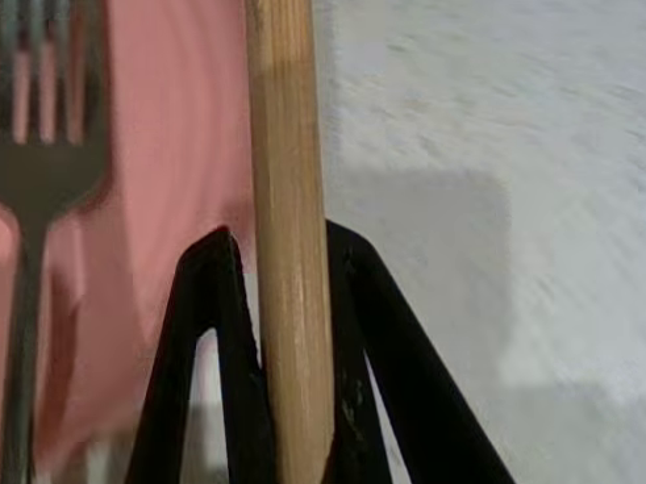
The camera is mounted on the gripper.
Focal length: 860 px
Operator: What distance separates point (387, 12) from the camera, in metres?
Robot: Its depth is about 0.266 metres.
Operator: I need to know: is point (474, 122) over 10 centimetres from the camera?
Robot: yes
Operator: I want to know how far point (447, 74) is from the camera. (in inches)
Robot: About 10.3 inches from the camera.
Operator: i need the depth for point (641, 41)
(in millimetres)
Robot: It's 283 millimetres away.
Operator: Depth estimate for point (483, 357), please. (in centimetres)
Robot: Looks like 23.1 centimetres.
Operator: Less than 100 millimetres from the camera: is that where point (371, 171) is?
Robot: no
